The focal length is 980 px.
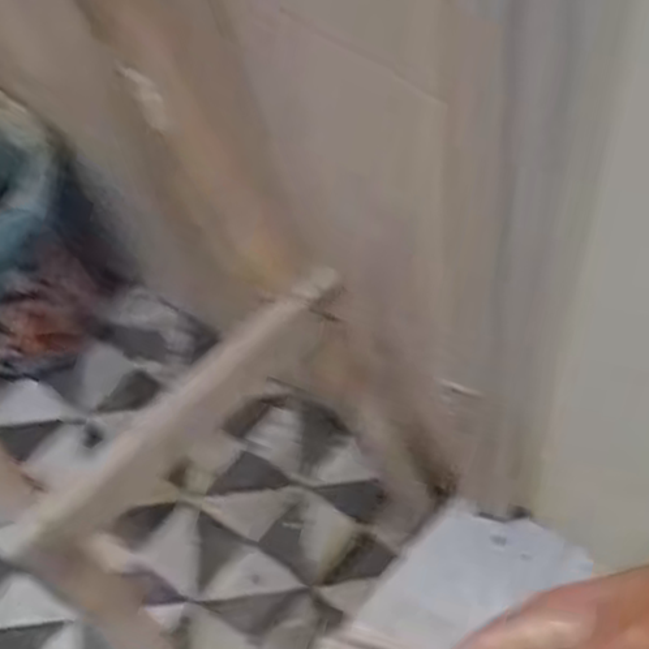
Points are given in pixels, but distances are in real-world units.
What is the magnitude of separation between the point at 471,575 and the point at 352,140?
72.0 centimetres

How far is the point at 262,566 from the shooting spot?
5.095 feet

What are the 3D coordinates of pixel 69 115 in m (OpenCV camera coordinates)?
(-0.351, -0.284, 1.554)

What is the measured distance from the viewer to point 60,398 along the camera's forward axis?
1.771 meters

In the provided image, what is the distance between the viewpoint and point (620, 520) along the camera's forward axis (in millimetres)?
1089

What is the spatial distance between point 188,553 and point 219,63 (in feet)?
2.679

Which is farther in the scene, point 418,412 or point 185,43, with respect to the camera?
point 418,412

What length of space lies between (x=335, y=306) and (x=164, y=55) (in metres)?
0.317

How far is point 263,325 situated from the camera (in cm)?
120.9

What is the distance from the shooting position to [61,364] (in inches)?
68.77

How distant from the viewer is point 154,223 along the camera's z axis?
1.681 metres

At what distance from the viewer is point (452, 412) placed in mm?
1299

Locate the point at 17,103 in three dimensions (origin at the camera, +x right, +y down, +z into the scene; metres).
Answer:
(-0.439, -0.310, 1.624)

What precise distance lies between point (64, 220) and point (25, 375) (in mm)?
267

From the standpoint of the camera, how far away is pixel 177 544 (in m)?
1.607

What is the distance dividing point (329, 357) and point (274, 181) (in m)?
0.262

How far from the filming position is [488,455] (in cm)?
136.3

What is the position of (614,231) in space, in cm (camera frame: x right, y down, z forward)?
(24.1, -7.7, 81.2)

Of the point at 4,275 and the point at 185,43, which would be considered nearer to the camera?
the point at 185,43

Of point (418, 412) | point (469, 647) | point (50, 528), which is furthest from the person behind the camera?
point (418, 412)

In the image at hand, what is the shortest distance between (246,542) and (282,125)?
0.679 m

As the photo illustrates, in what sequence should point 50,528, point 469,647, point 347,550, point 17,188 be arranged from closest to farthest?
1. point 469,647
2. point 50,528
3. point 347,550
4. point 17,188

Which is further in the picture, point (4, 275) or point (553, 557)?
point (4, 275)
